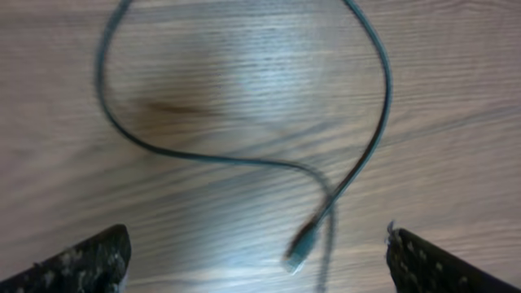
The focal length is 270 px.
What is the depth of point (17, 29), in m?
0.18
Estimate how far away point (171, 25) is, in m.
0.19
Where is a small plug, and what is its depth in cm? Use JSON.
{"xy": [301, 247], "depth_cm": 24.1}
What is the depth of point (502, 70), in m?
0.23
